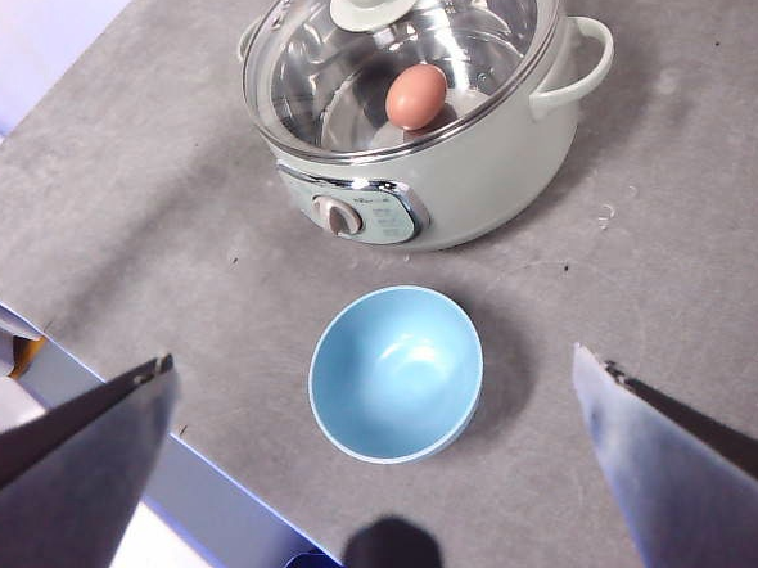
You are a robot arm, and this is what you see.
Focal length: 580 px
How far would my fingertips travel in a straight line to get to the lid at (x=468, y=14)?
About 43.0 centimeters.
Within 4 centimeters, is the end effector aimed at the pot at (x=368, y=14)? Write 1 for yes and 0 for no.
0
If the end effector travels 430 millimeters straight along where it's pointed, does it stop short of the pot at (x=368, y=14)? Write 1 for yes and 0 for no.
0
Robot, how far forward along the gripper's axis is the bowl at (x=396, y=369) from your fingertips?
About 25.2 centimeters.
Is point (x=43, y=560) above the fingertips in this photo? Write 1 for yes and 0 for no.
0.
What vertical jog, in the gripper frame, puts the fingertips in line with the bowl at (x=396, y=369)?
15.8 centimeters down.
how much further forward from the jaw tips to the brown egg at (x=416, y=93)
About 35.3 centimeters.
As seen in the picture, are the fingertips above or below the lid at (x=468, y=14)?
Below.
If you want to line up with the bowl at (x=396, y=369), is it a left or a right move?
Right.
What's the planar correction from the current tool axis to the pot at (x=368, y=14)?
0.9 centimeters left; 8.4 centimeters up.
